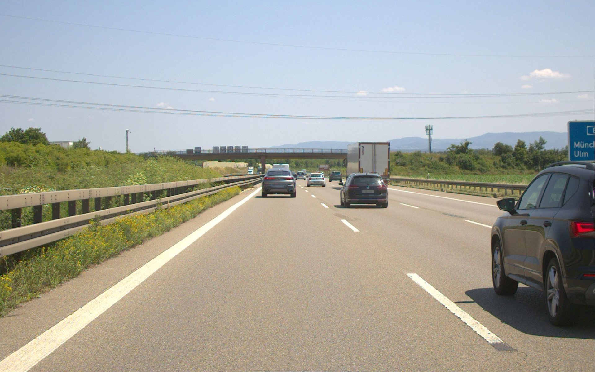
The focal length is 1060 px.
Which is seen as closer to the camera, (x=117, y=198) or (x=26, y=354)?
(x=26, y=354)

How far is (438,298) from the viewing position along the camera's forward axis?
12.5 metres

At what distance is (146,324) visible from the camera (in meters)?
10.3

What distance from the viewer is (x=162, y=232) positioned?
2398 centimetres

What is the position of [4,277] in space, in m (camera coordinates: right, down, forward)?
(-3.08, 1.00, 11.22)

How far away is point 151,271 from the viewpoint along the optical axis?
1562 centimetres

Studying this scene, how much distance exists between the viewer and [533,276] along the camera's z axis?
452 inches

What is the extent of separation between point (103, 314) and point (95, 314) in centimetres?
9

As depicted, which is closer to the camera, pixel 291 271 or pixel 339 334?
pixel 339 334

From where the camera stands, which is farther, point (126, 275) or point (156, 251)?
point (156, 251)

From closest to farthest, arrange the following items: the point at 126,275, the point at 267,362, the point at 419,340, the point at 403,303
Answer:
the point at 267,362, the point at 419,340, the point at 403,303, the point at 126,275

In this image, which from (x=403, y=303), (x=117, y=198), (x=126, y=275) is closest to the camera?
(x=403, y=303)

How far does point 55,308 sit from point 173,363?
11.8 ft

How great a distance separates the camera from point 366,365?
8.25m

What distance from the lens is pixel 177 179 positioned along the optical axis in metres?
36.3

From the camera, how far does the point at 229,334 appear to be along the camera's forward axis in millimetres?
9739

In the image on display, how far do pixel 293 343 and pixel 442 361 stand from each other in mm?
1468

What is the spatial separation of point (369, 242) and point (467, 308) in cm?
1056

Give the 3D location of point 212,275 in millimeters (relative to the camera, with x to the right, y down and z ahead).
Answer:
(-1182, 1317, 15144)

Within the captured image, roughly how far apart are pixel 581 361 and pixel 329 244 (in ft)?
42.9

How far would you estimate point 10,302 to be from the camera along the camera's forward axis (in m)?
10.9

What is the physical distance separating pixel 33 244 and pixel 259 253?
227 inches

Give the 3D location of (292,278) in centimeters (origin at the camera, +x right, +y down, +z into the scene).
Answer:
(-4, 133, 1488)
